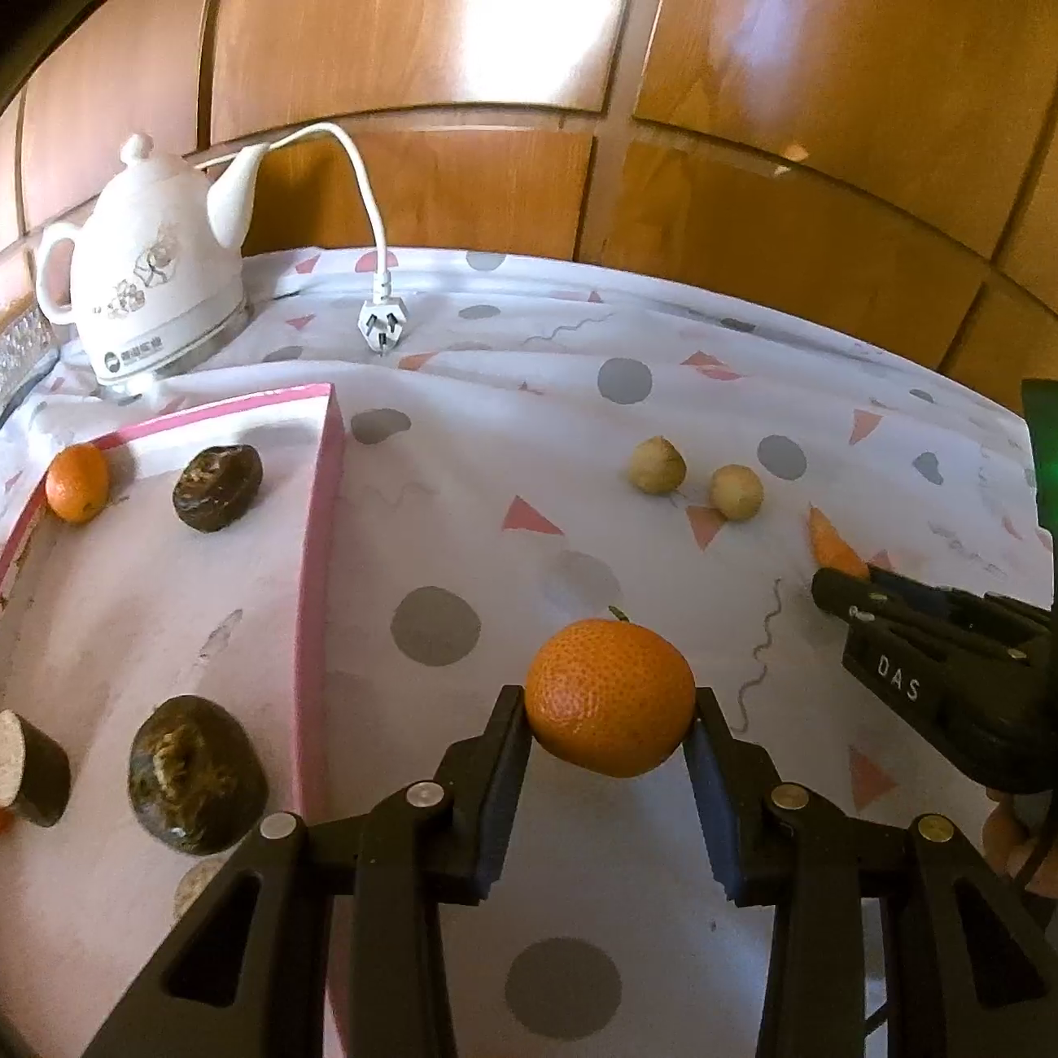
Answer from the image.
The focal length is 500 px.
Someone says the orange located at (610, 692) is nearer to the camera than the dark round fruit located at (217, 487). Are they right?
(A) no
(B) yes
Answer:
B
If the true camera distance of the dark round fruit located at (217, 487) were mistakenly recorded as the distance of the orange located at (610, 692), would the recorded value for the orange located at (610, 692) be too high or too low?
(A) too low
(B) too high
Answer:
B
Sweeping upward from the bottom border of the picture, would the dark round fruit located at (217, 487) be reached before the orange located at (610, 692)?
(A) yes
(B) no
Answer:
B
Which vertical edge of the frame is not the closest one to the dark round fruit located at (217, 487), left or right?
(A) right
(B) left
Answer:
A
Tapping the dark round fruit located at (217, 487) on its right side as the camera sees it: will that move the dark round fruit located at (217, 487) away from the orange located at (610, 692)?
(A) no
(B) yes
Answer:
B
